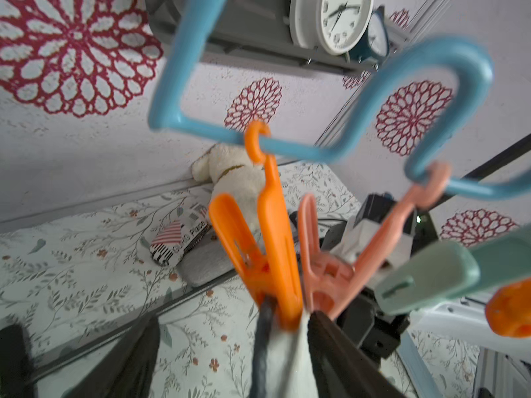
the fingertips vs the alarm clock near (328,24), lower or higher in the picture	Lower.
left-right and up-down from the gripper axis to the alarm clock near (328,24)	Right by 127 mm, up by 151 mm.
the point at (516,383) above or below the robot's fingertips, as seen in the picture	Below.
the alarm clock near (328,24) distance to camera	314 mm.
